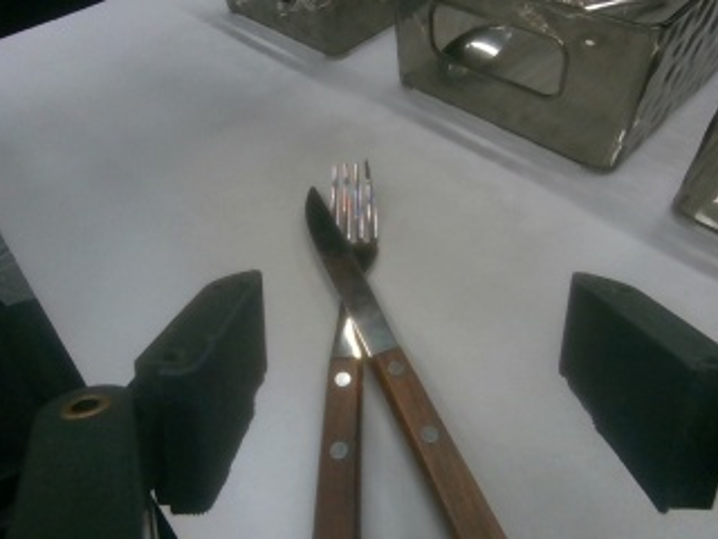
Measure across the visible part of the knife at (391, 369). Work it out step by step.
Actual size ≈ 1.3 cm
Opposite edges: (377, 377), (409, 361)
Size in pixels = √((409 − 377)² + (377 − 361)²) = 36 px
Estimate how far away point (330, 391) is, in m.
0.179
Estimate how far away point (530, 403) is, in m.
0.179
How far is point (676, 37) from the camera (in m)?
0.204
